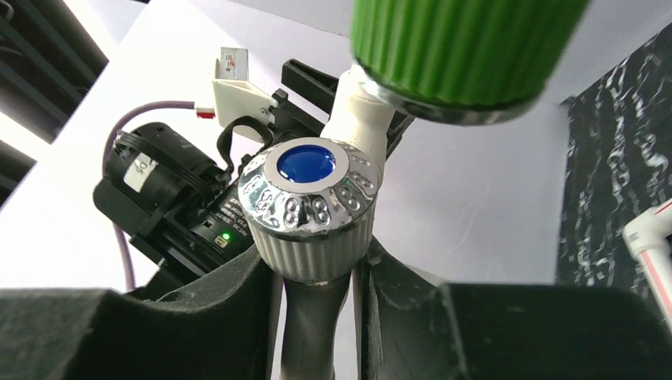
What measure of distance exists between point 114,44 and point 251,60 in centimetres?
31.7

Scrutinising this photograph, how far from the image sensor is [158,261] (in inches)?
8.30

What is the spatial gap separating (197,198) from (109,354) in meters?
0.191

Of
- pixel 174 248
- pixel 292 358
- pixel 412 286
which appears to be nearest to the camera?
pixel 412 286

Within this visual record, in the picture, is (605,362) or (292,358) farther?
(292,358)

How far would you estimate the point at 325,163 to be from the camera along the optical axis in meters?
0.102

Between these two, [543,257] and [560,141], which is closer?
[543,257]

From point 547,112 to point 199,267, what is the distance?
80.3 cm

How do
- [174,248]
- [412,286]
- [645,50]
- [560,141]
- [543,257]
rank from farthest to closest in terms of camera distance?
[560,141], [543,257], [645,50], [174,248], [412,286]

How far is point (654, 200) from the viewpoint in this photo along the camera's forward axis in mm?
430

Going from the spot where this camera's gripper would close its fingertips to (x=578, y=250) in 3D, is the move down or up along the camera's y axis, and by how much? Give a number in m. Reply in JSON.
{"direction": "down", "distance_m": 0.072}

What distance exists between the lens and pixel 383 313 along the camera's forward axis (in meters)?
0.067

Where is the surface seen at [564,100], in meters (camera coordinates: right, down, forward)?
(0.491, -0.200, 0.733)

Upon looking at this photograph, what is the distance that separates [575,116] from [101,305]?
0.808 m

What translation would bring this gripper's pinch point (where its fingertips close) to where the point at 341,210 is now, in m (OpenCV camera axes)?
(0.009, -0.013, -0.057)

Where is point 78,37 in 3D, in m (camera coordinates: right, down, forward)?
(-1.340, -0.808, 1.759)

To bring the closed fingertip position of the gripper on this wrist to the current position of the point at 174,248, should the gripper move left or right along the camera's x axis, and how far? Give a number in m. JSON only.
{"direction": "left", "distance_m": 0.093}

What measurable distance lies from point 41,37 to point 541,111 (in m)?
2.066

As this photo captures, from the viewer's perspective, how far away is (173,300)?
0.072m

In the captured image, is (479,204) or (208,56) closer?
(479,204)

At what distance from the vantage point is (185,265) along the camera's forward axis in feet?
0.685

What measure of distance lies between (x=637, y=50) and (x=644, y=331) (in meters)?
0.742

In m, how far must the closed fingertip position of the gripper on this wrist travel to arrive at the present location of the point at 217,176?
0.114

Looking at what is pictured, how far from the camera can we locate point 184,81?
72.4cm

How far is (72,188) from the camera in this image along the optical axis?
0.634m

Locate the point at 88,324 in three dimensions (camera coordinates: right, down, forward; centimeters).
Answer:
(-2.6, 1.4, 3.6)

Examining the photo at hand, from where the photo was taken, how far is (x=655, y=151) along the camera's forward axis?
17.89 inches
